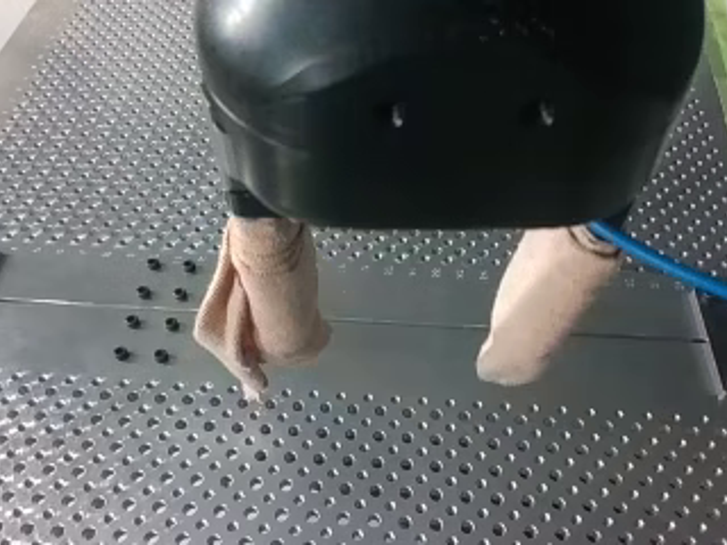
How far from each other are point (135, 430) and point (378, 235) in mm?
256

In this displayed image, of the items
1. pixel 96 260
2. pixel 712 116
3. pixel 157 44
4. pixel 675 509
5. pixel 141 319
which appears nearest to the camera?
pixel 675 509

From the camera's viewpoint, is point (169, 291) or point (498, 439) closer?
point (498, 439)

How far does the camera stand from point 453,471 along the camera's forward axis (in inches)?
18.26

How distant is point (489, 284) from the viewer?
57.0cm

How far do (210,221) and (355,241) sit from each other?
0.13 m

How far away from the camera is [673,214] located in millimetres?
622

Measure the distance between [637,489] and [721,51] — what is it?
565 mm

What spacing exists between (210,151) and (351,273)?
0.689 feet

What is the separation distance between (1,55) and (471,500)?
2.297 ft

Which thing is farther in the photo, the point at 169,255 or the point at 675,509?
the point at 169,255

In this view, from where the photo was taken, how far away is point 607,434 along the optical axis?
48.2 centimetres

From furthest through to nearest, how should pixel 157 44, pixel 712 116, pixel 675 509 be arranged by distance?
pixel 157 44
pixel 712 116
pixel 675 509

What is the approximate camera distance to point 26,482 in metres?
0.46

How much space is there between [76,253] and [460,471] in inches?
14.49

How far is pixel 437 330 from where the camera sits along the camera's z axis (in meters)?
0.54

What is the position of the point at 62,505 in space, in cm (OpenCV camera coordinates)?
(-19.6, 15.2, 44.9)

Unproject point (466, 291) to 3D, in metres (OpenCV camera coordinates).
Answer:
(0.085, 0.016, 0.565)

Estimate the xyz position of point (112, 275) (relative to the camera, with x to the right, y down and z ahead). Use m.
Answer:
(-0.208, 0.003, 0.576)

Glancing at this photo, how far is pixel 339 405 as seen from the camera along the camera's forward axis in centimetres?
49.6

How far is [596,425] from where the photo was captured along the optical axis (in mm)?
486

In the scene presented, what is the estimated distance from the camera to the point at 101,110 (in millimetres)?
722

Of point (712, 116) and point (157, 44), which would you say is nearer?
point (712, 116)
